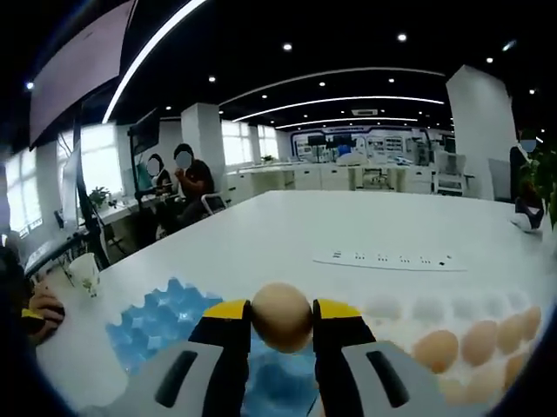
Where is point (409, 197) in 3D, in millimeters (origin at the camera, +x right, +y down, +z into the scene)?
(461, -63, 544)

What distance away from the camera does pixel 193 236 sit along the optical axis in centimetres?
42.7

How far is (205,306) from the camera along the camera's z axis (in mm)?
164

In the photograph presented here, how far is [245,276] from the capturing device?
26.2 centimetres

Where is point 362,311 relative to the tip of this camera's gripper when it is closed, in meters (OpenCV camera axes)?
(0.079, 0.053, 0.043)

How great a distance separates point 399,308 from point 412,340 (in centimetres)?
4.8

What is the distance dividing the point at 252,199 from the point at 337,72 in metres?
3.92

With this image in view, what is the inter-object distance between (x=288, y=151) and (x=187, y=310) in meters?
5.93

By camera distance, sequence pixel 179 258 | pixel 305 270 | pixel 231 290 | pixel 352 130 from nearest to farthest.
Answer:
pixel 231 290, pixel 305 270, pixel 179 258, pixel 352 130

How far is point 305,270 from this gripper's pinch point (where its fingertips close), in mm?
141

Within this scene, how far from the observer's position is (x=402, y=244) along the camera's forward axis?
0.28 meters

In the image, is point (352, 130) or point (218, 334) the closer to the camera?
point (218, 334)

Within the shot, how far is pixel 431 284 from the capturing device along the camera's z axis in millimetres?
174

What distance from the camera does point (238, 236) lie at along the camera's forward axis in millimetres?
404

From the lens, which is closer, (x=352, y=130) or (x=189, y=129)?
(x=189, y=129)

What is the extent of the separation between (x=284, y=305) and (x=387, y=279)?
187mm

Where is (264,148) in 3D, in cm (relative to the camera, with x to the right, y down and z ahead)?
(-53.2, -205.0, 540.4)

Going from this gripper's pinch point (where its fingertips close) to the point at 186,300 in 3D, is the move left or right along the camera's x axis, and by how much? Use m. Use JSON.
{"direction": "left", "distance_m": 0.117}

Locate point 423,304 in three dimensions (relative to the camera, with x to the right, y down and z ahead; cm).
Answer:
(16.9, 10.7, 15.0)

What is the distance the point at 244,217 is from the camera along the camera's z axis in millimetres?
525

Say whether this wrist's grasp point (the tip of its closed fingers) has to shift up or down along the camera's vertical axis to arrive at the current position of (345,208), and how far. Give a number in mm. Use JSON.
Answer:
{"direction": "up", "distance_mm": 73}

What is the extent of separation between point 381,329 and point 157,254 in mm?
440

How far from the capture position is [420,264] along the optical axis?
0.719 feet

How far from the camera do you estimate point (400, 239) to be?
0.30 m

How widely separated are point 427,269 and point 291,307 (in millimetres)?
242

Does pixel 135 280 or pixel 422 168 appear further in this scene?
pixel 422 168

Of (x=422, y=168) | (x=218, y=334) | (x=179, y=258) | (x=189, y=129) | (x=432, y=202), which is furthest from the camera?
(x=189, y=129)
